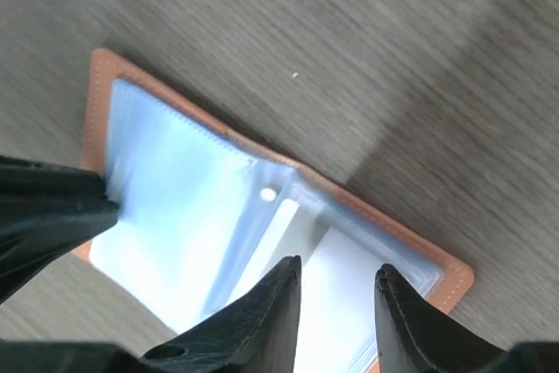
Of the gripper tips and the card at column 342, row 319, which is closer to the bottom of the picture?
the card at column 342, row 319
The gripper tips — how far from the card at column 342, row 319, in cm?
around 3 cm
